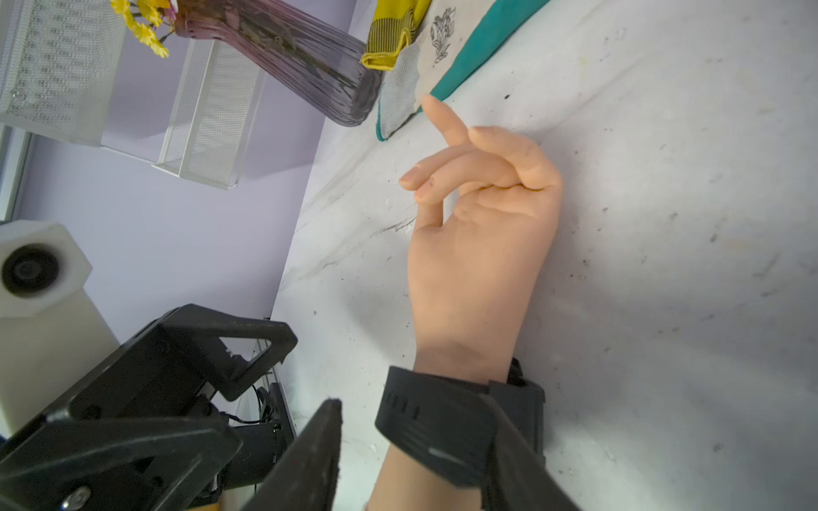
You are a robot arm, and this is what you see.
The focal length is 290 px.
Q1. is the black watch at (442, 425) left of the jaws
A1. No.

